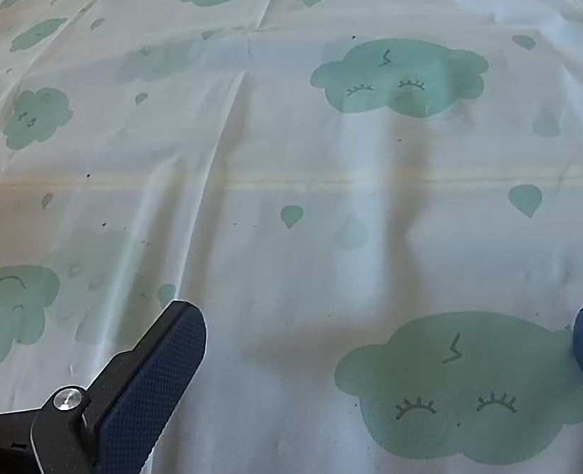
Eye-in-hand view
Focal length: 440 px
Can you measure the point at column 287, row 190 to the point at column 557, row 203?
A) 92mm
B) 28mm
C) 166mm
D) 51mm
A)
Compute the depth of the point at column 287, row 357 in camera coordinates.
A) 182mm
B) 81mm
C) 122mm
C)
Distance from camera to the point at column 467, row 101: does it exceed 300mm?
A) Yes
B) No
B)
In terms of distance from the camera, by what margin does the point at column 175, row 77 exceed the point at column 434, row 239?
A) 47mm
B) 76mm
B)
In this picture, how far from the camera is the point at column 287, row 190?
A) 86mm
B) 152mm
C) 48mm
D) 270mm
B)
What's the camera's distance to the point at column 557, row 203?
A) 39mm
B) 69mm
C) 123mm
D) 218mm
C)
